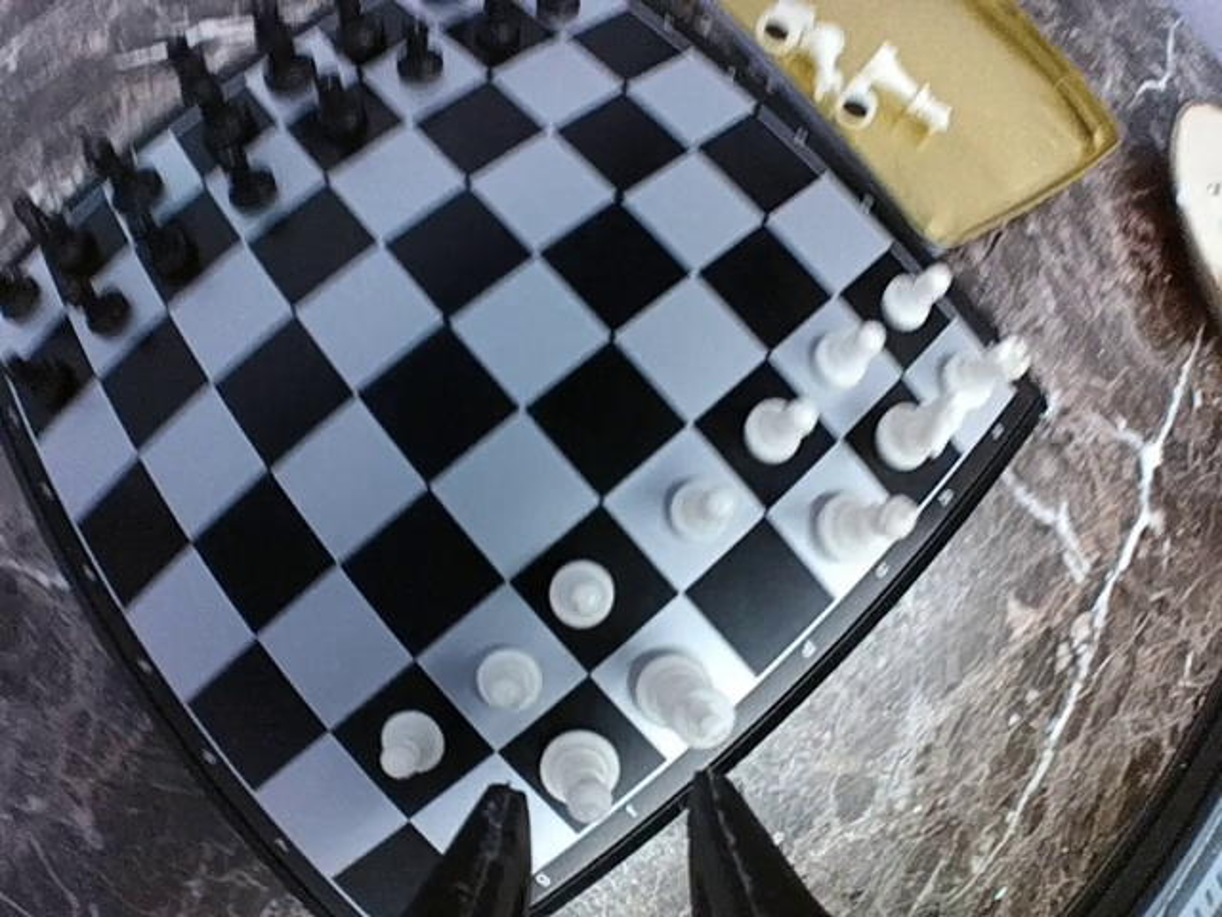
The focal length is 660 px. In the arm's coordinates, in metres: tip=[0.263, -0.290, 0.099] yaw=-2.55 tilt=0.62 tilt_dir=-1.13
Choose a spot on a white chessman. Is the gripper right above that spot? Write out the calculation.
White chessman: pixel (579, 765)
Spot straight below the gripper: (582, 726)
Gap right in the image ≈ -0.001 m
Gap up in the image ≈ -0.010 m
Image right, in the arm's axes = (cos(yaw), sin(yaw)) = (cos(-2.55), sin(-2.55)) = (-0.830, -0.558)
Image up, in the arm's axes = (-sin(yaw), cos(yaw)) = (0.558, -0.830)
Move = gap right × image right + gap up × image up = -0.001 × (-0.830, -0.558) + (-0.010) × (0.558, -0.830) = (-0.005, 0.009) m
Goal = tip + move = (0.263, -0.290) + (-0.005, 0.009) = (0.258, -0.281) m
Distance to move = √((-0.005)² + 0.009²) = 0.010 m
Lined up (within 0.02 m)? 0.010 < 0.02, so yes
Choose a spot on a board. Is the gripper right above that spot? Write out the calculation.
Board: pixel (434, 381)
Spot straight below the gripper: (582, 726)
Gap right in the image ≈ -0.038 m
Gap up in the image ≈ 0.089 m
Image right, in the arm's axes = (cos(yaw), sin(yaw)) = (cos(-2.55), sin(-2.55)) = (-0.830, -0.558)
Image up, in the arm's axes = (-sin(yaw), cos(yaw)) = (0.558, -0.830)
Move = gap right × image right + gap up × image up = -0.038 × (-0.830, -0.558) + 0.089 × (0.558, -0.830) = (0.081, -0.053) m
Goal = tip + move = (0.263, -0.290) + (0.081, -0.053) = (0.344, -0.343) m
Distance to move = √(0.081² + (-0.053)²) = 0.097 m
Lined up (within 0.02 m)? 0.097 ≥ 0.02, so no
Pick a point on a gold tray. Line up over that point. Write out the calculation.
Gold tray: pixel (1028, 132)
Spot straight below the gripper: (582, 726)
Gap right in the image ≈ 0.206 m
Gap up in the image ≈ 0.221 m
Image right, in the arm's axes = (cos(yaw), sin(yaw)) = (cos(-2.55), sin(-2.55)) = (-0.830, -0.558)
Image up, in the arm's axes = (-sin(yaw), cos(yaw)) = (0.558, -0.830)
Move = gap right × image right + gap up × image up = 0.206 × (-0.830, -0.558) + 0.221 × (0.558, -0.830) = (-0.048, -0.298) m
Goal = tip + move = (0.263, -0.290) + (-0.048, -0.298) = (0.215, -0.588) m
Distance to move = √((-0.048)² + (-0.298)²) = 0.302 m
Lined up before the move (within 0.02 m)? 0.302 ≥ 0.02, so no
